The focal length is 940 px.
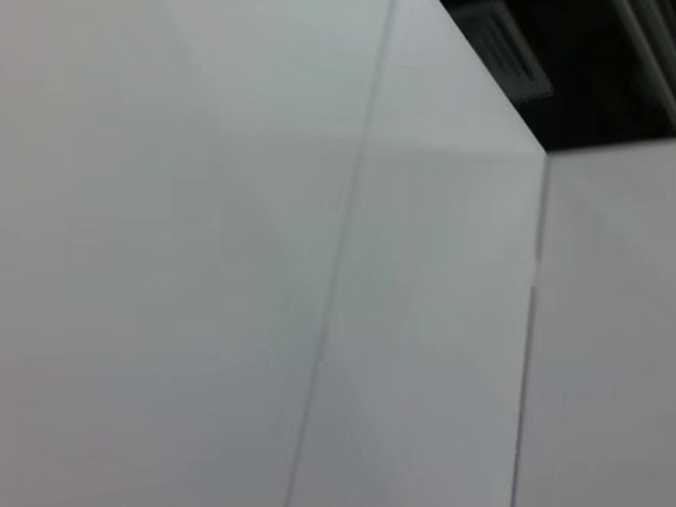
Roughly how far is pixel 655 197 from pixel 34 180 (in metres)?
0.818

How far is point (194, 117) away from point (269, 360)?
0.601ft

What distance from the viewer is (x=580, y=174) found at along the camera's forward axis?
1181 millimetres

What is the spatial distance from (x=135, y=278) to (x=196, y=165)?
95 mm

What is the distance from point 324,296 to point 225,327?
0.123 m

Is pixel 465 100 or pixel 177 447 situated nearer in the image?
pixel 177 447

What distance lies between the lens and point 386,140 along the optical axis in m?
0.844

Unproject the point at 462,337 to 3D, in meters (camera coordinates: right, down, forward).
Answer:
(0.124, 0.083, 0.944)

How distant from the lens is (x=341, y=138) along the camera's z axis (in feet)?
2.565

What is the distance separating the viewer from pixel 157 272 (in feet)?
1.935

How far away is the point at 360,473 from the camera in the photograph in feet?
2.533

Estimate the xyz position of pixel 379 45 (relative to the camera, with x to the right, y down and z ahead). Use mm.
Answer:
(37, -186, 845)

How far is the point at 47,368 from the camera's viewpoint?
51.5cm

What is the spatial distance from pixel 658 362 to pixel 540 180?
10.27 inches

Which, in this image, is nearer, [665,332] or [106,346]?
[106,346]

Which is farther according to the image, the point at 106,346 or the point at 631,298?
the point at 631,298

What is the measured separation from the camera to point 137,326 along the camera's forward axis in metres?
0.572

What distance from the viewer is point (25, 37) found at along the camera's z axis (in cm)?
51.1

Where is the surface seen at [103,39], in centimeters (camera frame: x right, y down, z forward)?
(-14.0, -12.8, 56.1)

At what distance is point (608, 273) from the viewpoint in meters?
1.097

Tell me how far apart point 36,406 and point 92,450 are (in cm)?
4.8
